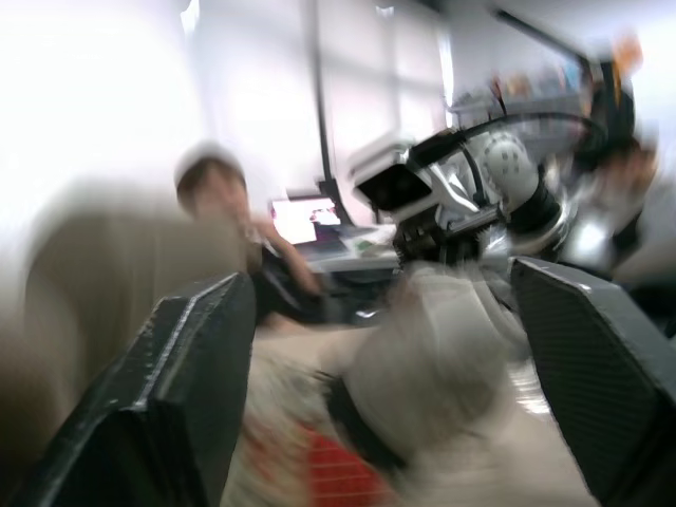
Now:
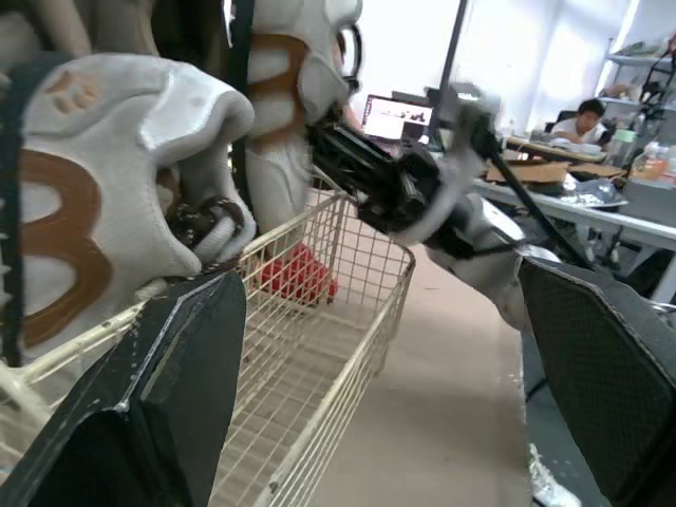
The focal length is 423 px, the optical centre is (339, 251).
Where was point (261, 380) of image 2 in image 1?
out of view
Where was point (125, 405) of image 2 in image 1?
on the gripper
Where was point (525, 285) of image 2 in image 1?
on the gripper
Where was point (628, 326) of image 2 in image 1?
on the gripper
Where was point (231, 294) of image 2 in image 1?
on the gripper
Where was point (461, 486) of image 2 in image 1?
out of view
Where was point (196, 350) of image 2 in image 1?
on the gripper
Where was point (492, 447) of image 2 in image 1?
out of view
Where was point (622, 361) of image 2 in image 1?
on the gripper
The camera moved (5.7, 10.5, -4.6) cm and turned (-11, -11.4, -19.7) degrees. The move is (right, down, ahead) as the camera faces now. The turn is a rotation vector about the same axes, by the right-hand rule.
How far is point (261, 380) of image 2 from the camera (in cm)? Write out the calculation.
Same point in image 1: out of view, so can't triangulate
Depth ≈ 30.5 cm
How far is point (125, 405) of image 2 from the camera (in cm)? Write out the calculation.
Same point in image 1: it moves with the camera, so can't triangulate
Depth ≈ 5.6 cm
